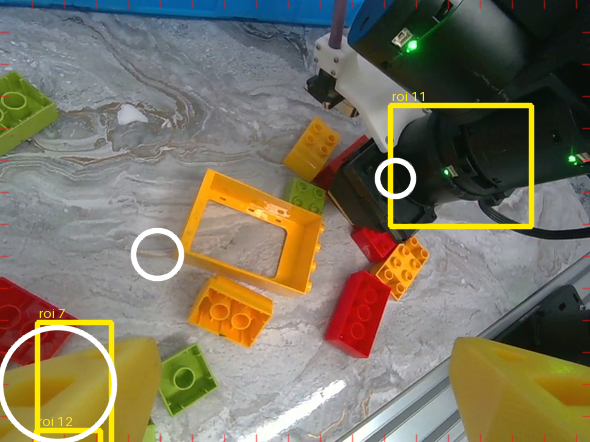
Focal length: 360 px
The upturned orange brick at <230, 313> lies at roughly 0.245 m from the camera.
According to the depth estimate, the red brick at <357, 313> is 0.291 m from the camera.
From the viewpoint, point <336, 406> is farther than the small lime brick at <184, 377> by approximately 0.056 m.
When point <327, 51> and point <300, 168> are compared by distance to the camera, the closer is point <327, 51>.
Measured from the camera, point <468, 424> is 0.084 m away.
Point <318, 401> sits 0.276 m from the camera.
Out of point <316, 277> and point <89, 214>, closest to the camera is point <89, 214>.
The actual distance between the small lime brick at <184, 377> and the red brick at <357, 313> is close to 0.137 m.
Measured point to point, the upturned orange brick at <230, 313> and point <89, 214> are 0.119 m apart.
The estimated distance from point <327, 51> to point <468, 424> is 0.196 m.
